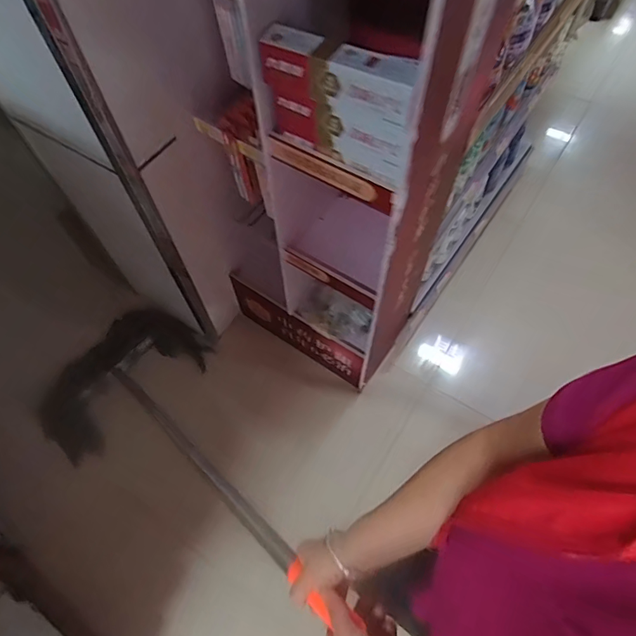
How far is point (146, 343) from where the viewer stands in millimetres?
1457

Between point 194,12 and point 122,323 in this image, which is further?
point 122,323

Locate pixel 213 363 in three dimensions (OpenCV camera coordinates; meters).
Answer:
(-0.352, 0.153, 1.442)

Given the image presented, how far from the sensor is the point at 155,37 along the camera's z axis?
2.475ft

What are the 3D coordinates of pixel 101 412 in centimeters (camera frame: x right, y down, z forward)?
(-70.7, 30.9, 137.6)

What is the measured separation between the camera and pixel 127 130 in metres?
0.89

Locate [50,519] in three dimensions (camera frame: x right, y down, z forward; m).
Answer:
(-0.779, 0.587, 1.211)

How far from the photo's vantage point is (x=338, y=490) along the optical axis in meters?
1.39

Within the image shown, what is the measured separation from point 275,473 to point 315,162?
101.4 cm

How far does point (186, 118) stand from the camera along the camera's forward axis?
0.90 m

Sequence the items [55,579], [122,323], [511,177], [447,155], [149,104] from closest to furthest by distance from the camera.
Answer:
[447,155] < [149,104] < [55,579] < [122,323] < [511,177]

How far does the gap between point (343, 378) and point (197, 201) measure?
699 mm

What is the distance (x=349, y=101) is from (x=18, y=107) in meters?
0.72

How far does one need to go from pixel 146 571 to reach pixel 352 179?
1145 mm

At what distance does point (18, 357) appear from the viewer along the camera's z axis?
5.382 feet

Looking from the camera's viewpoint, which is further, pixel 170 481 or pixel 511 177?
pixel 511 177

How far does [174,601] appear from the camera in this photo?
112.6cm

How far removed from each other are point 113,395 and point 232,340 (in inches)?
16.86

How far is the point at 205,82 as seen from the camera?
864 millimetres

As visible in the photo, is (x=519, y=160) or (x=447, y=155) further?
(x=519, y=160)

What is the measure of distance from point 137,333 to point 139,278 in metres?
0.21

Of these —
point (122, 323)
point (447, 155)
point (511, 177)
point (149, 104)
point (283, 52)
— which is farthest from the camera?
point (511, 177)

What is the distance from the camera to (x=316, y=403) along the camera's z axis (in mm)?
1425
